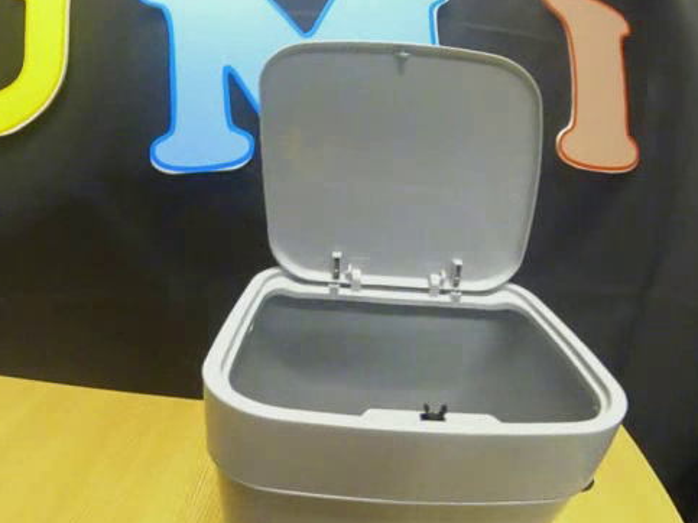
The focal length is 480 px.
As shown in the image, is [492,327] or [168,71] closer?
[492,327]

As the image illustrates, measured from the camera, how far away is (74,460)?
0.41 m

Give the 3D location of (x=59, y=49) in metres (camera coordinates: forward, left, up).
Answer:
(0.426, 0.310, 0.315)

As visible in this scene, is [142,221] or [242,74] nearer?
[242,74]

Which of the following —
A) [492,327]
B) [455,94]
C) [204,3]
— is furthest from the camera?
[204,3]

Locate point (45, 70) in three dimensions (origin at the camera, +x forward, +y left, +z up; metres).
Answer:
(0.430, 0.333, 0.289)

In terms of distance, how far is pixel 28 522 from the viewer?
0.30m

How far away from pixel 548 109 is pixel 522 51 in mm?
81

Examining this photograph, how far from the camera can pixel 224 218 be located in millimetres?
498

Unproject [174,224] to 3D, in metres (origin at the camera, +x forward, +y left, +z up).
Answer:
(0.496, 0.194, 0.052)

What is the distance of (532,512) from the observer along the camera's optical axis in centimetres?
16.5

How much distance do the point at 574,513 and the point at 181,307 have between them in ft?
1.80

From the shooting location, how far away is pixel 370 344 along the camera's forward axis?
1.163 feet

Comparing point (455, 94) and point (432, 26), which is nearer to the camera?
point (455, 94)

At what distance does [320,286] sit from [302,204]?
0.229 feet

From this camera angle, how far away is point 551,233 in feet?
1.76

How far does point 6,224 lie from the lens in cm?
48.0

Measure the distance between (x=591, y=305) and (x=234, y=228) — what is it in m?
0.47

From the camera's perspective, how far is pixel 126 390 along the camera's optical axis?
573 millimetres

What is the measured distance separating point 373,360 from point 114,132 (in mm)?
393

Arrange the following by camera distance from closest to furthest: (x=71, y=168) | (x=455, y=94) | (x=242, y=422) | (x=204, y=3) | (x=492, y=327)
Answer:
1. (x=242, y=422)
2. (x=455, y=94)
3. (x=492, y=327)
4. (x=204, y=3)
5. (x=71, y=168)

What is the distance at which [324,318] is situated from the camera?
34.5 centimetres

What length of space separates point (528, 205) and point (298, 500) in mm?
255
